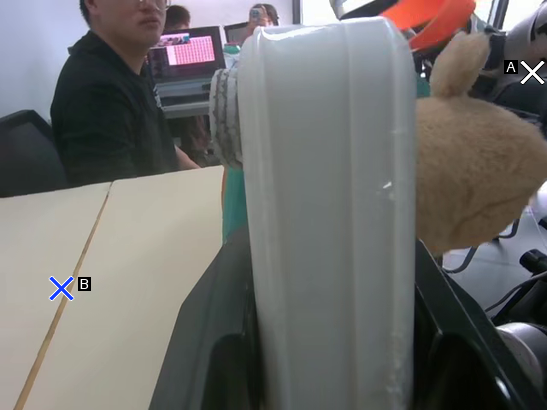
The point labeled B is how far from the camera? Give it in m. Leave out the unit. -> 0.403
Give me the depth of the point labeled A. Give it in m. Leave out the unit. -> 0.344
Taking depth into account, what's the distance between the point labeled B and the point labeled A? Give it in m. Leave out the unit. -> 0.580
